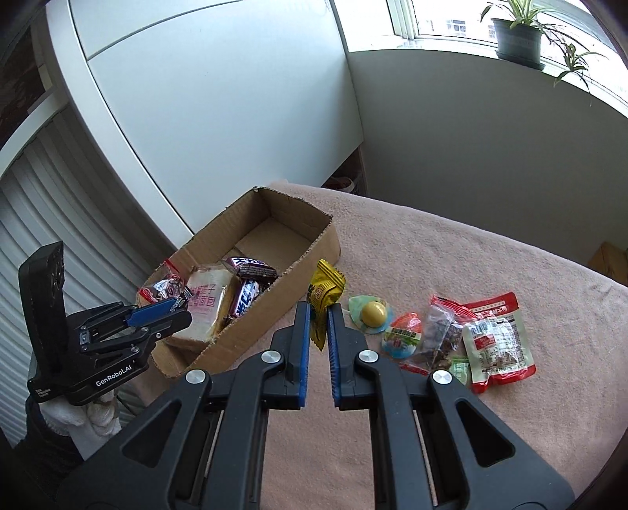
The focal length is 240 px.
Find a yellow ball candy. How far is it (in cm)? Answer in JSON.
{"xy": [373, 314], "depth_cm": 23.3}
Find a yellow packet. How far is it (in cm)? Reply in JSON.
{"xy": [325, 289], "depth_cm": 12.1}
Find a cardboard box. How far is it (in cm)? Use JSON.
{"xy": [273, 227], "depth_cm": 37.6}
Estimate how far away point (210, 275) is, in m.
0.28
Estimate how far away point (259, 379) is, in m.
0.06
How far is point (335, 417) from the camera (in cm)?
18.5
